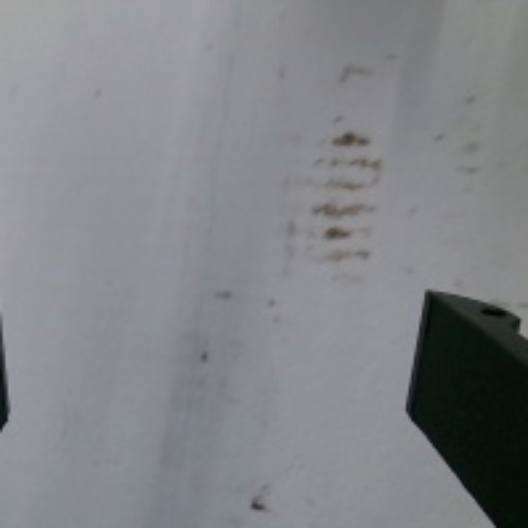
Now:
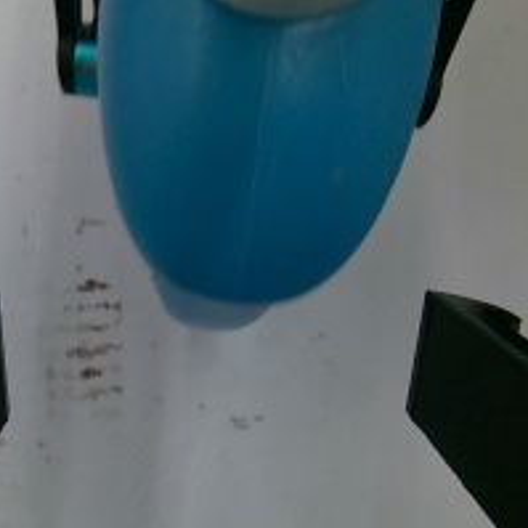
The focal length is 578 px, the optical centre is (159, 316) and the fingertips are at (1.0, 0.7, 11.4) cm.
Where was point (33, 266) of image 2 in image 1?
[286, 112]
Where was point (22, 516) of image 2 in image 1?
[241, 375]
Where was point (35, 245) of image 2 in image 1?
[291, 89]
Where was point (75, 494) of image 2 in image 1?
[302, 359]
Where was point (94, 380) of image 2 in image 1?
[339, 242]
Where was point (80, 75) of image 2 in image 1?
out of view
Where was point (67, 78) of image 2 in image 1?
out of view
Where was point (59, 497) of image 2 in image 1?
[284, 360]
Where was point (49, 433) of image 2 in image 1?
[281, 292]
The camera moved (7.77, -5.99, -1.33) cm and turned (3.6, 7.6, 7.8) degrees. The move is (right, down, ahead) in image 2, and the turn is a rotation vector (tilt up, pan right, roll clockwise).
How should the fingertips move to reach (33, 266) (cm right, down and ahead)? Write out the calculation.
In image 1: (286, 112)
Lens distortion: small
With the camera's turn undone = (286, 112) rotated by (-3.6, -7.6, -7.8) degrees = (181, 145)
Parallax in x = 181 − 33 = 148 px
Pixels from centre = 181 − 159 = 22 px
Depth = (focal length × move right − pixels from centre × move ahead) ÷ parallax = (578 × 7.77 − 22 × (-1.33)) ÷ 148 = (4491.06 − (-29.26)) ÷ 148 = 4520.32 ÷ 148 = 30.5 cm
Right of the camera = (x − centre x) × depth ÷ focal length = (33 − 159) × 30.5 ÷ 578 = -6.6 cm
Down from the camera = (y − centre y) × depth ÷ focal length = (266 − 316) × 30.5 ÷ 578 = -2.6 cm
From the fingertips = (right, down, depth) − fingertips = (-6.6, -2.6, 30.5) − (1.0, 0.7, 11.4) = (-7.6, -3.3, 19.1) cm
Between the fingers? no
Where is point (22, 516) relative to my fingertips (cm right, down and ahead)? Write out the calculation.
In image 1: (241, 375)
Lens distortion: small
With the camera's turn undone = (241, 375) rotated by (-3.6, -7.6, -7.8) degrees = (174, 405)
Parallax in x = 174 − 22 = 152 px
Pixels from centre = 174 − 159 = 15 px
Depth = (focal length × move right − pixels from centre × move ahead) ÷ parallax = (578 × 7.77 − 15 × (-1.33)) ÷ 152 = (4491.06 − (-19.95)) ÷ 152 = 4511.01 ÷ 152 = 29.7 cm
Right of the camera = (x − centre x) × depth ÷ focal length = (22 − 159) × 29.7 ÷ 578 = -7.0 cm
Down from the camera = (y − centre y) × depth ÷ focal length = (516 − 316) × 29.7 ÷ 578 = 10.3 cm
From the fingertips = (right, down, depth) − fingertips = (-7.0, 10.3, 29.7) − (1.0, 0.7, 11.4) = (-8.0, 9.6, 18.3) cm
Between the fingers? no
